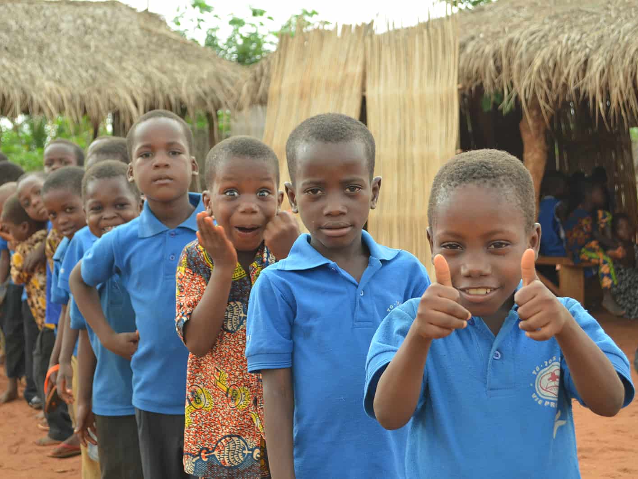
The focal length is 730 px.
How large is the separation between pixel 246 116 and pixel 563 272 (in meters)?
4.42

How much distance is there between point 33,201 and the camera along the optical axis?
4770mm

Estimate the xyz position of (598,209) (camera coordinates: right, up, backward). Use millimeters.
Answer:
(3547, 376, -9390)

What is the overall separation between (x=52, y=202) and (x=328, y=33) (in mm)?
4931

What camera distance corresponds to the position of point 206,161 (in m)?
2.44

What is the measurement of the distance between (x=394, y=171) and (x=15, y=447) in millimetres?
4235

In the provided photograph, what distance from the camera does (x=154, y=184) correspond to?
2.68 m

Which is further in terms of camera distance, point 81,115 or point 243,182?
point 81,115

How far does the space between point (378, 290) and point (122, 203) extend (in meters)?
1.70

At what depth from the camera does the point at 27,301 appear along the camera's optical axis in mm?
5218

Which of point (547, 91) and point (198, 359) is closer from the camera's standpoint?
point (198, 359)

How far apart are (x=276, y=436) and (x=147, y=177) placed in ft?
4.20

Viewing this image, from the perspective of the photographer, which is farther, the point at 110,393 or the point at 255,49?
the point at 255,49

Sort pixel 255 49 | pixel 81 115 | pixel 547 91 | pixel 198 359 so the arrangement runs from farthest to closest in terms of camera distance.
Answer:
pixel 255 49 → pixel 81 115 → pixel 547 91 → pixel 198 359

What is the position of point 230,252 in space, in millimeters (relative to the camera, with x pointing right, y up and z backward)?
(-243, -37, -2009)

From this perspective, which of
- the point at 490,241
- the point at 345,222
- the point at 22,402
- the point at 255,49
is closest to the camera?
the point at 490,241

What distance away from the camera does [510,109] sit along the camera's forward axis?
980 cm

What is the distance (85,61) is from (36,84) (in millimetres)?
1018

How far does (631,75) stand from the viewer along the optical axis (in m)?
6.90

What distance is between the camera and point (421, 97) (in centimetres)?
730

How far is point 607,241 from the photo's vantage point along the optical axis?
29.6 feet

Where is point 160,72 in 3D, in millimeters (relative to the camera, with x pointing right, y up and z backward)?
(-2355, 2472, -10819)

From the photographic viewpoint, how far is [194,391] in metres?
2.19
